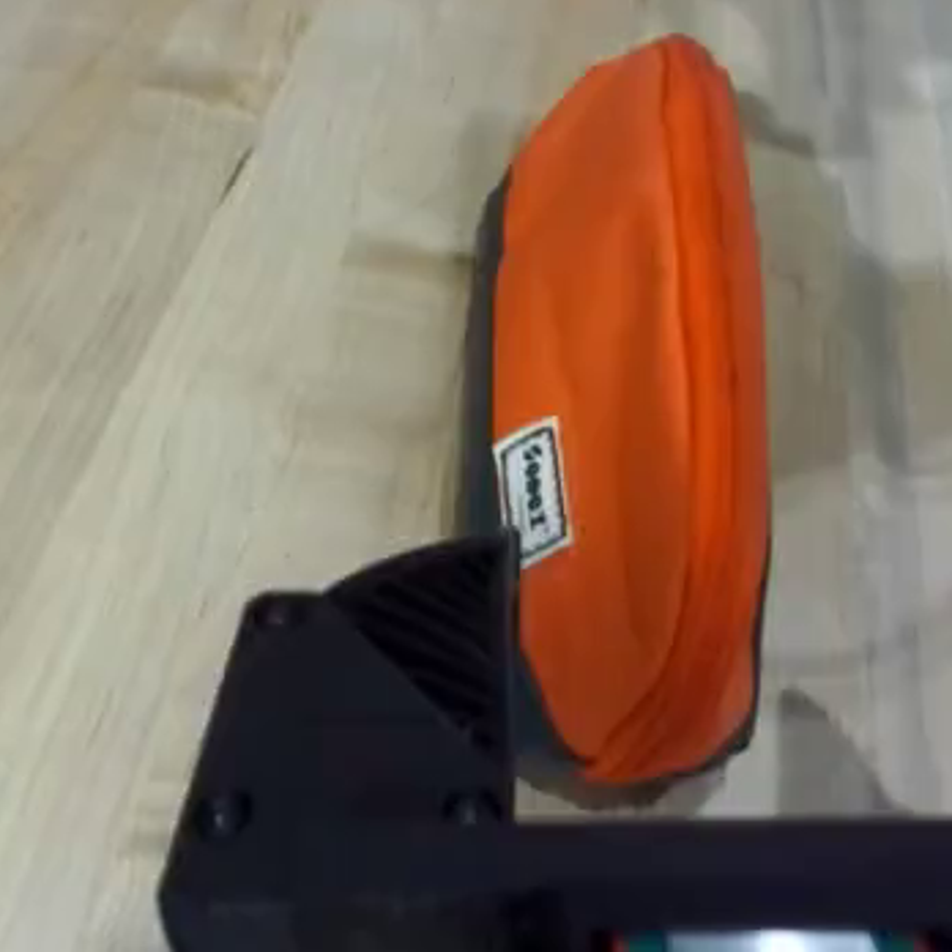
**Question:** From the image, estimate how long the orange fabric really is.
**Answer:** ~18.5 centimetres

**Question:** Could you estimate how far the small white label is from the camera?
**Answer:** ~25.2 centimetres

